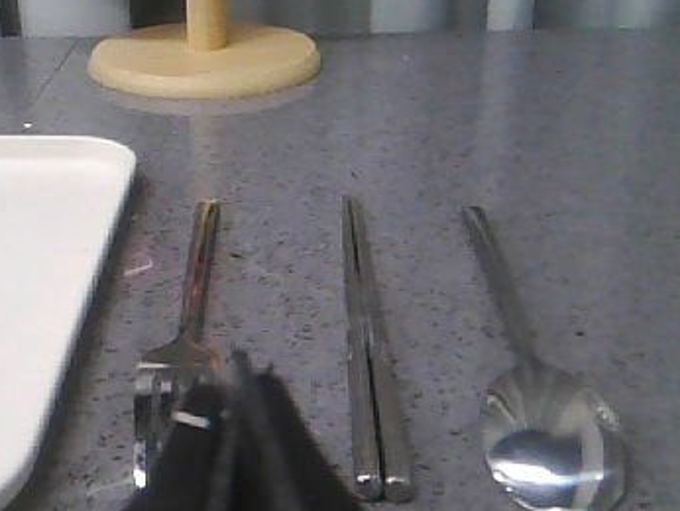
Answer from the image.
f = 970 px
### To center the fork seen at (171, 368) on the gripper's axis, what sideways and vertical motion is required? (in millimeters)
19 millimeters left; 82 millimeters down

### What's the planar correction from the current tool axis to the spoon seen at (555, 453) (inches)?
3.4 inches right; 3.4 inches down

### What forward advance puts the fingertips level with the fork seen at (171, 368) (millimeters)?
157 millimeters

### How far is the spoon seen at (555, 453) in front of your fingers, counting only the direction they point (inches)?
4.8 inches

